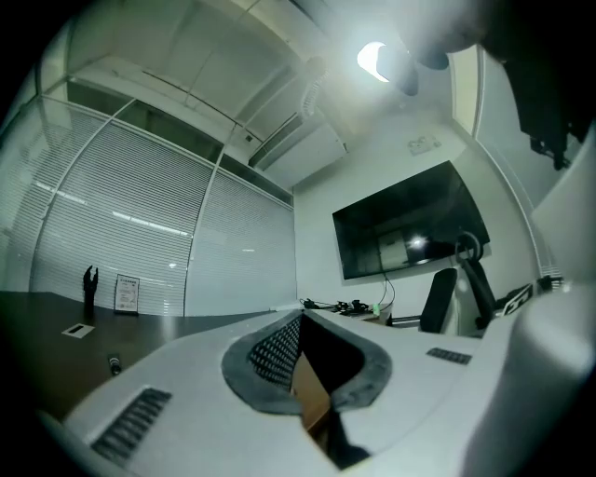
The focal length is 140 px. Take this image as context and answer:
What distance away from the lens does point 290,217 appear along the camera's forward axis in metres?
2.142

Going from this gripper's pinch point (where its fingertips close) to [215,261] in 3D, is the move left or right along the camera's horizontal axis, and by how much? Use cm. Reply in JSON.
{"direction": "left", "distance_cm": 76.6}

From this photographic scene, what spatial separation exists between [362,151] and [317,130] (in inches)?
32.07

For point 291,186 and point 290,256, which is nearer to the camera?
point 290,256

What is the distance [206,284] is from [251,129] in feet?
7.687

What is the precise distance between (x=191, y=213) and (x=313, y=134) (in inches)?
61.02

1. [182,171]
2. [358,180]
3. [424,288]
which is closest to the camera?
[424,288]

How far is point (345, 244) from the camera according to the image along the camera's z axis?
1348mm

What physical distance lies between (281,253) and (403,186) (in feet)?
5.018

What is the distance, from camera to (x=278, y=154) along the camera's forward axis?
66.31 inches

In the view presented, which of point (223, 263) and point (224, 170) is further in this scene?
point (224, 170)

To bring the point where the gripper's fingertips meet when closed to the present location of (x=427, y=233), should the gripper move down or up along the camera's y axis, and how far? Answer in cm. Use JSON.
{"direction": "up", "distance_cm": 9.8}

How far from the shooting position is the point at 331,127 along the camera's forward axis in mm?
1343

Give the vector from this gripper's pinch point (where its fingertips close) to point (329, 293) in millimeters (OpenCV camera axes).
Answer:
(312, 562, 1395)

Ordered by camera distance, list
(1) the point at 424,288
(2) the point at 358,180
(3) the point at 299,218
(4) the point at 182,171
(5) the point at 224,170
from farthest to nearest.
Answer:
(3) the point at 299,218, (2) the point at 358,180, (5) the point at 224,170, (4) the point at 182,171, (1) the point at 424,288

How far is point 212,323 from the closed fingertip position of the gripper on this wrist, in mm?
968

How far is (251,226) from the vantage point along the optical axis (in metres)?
1.545

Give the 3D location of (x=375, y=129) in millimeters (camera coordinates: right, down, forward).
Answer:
(1159, -1692, 1696)

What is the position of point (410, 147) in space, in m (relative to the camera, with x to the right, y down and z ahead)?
(1.397, -1.172, 1.334)

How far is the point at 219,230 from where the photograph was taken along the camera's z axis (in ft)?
4.051

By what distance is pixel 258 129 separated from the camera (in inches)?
75.02

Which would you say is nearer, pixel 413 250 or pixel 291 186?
pixel 413 250

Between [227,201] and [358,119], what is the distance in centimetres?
228.6

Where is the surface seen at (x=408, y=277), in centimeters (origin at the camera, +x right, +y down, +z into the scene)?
(92.4, 32.6, 101.5)

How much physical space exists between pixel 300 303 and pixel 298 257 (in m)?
0.743

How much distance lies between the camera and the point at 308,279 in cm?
174.3

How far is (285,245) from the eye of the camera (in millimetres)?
1896
